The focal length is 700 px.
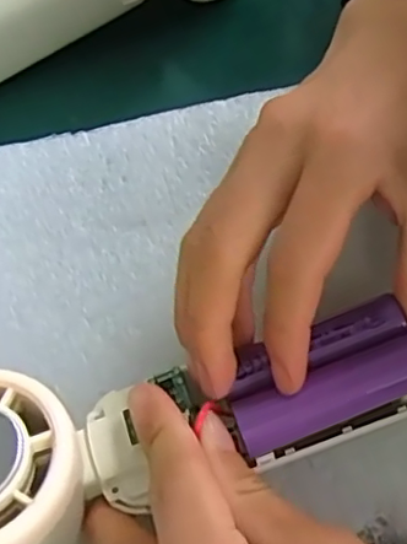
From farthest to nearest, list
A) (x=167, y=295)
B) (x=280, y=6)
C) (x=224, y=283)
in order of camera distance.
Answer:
(x=280, y=6) → (x=167, y=295) → (x=224, y=283)

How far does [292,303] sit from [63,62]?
8.19 inches

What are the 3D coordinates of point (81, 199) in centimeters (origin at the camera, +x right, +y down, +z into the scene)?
(-5.1, -3.1, 30.1)

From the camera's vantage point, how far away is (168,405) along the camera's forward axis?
21.1 cm

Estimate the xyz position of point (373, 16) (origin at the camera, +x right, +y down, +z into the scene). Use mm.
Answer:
(65, -97, 258)

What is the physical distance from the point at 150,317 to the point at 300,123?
4.01 inches

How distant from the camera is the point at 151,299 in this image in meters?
0.28

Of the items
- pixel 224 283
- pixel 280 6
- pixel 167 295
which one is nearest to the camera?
pixel 224 283

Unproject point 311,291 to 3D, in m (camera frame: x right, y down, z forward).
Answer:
(0.032, 0.006, 0.204)

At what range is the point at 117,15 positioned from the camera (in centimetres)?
34.9

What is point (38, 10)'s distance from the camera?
32.4 centimetres

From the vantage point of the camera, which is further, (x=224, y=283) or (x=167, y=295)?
(x=167, y=295)

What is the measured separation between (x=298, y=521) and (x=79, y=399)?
0.10m

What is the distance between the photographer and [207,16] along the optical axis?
35.7 centimetres

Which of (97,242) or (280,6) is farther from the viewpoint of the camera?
(280,6)

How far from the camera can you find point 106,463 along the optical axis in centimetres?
22.1

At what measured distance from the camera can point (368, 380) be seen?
0.22 meters

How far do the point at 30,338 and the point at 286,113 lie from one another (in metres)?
0.13

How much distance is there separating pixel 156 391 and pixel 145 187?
11.0 cm

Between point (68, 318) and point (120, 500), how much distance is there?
0.08m

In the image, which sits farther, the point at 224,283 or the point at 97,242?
the point at 97,242

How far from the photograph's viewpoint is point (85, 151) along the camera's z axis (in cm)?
31.2

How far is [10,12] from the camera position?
1.046 ft
